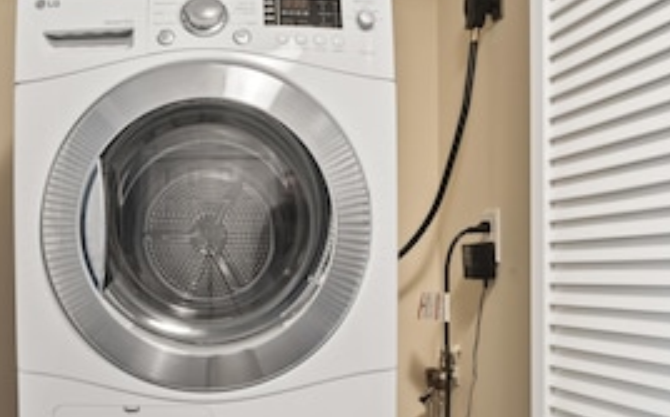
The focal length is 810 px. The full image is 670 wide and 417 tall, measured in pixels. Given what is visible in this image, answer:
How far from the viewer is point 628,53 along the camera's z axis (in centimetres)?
122

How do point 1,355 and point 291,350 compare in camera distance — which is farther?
point 1,355

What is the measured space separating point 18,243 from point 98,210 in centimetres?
16

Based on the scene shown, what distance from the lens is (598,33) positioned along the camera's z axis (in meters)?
1.30

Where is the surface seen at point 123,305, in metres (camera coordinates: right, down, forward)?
(-0.39, 0.18, 1.44)

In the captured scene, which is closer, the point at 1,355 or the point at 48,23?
the point at 48,23

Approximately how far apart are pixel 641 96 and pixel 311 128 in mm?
547

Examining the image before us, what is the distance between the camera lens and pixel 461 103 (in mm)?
2194

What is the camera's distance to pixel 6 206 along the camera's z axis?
2.16 meters

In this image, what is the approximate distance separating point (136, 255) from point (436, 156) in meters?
1.14

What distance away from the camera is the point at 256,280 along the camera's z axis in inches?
60.0

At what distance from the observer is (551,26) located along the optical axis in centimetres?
147

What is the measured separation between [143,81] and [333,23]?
364mm

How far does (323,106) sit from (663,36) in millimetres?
567

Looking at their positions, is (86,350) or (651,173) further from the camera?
(86,350)

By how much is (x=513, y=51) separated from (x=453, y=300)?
25.9 inches

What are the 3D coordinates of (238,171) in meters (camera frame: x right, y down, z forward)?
(-0.19, -0.07, 1.53)

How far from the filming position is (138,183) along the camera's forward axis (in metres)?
1.49

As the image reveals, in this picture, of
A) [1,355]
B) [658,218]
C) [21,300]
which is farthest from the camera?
[1,355]

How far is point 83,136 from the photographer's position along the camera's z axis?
1426mm

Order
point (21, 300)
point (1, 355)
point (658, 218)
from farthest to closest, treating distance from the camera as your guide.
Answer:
point (1, 355) → point (21, 300) → point (658, 218)

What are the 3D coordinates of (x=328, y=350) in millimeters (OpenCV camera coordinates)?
(-17, 259, 1470)

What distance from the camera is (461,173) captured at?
2196 millimetres
